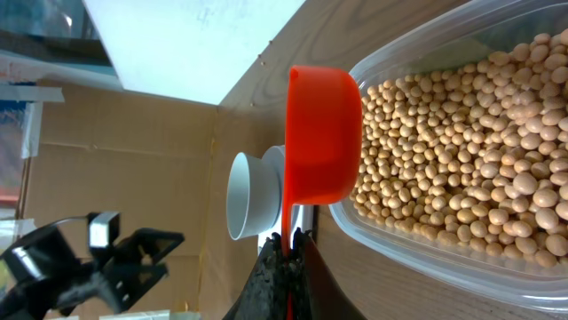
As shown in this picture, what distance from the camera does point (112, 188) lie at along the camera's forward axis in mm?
1025

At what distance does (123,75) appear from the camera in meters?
0.920

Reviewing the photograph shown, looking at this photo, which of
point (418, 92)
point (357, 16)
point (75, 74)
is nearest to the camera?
point (418, 92)

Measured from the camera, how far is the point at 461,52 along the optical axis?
14.0cm

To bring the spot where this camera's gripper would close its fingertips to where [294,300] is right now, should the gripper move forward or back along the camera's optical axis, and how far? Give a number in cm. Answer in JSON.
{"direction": "back", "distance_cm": 3.1}

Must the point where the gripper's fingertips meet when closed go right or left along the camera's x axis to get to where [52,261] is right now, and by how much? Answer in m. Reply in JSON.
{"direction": "left", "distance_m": 0.338}

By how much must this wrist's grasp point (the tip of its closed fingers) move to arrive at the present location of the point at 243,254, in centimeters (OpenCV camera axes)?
(-8.2, 17.5, 53.4)

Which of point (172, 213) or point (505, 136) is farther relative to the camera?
point (172, 213)

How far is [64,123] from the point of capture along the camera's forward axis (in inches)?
38.74

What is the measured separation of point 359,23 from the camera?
318 millimetres

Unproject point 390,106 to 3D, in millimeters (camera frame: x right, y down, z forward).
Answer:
(69, -33, 183)

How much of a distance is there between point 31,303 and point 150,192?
0.673 metres

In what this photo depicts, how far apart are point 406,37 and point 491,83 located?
4.7cm

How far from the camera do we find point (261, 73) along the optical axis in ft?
2.136

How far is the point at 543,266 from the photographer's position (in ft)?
0.344

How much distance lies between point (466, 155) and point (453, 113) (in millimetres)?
26

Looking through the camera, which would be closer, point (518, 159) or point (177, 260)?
point (518, 159)

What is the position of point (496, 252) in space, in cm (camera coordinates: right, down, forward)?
(9.0, 3.9, 11.9)

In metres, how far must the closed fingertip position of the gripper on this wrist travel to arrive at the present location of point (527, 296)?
0.083

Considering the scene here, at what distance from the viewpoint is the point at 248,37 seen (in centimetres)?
60.4

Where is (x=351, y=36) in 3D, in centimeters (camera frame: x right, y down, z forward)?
(8.1, -14.1, 33.1)

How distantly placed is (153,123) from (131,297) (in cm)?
81.0

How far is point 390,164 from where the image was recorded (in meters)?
0.180

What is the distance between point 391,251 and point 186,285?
1.145 m

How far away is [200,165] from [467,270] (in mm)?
1105

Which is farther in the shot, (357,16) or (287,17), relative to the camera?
(287,17)

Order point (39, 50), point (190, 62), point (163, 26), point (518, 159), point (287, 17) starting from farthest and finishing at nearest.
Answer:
point (39, 50) → point (190, 62) → point (163, 26) → point (287, 17) → point (518, 159)
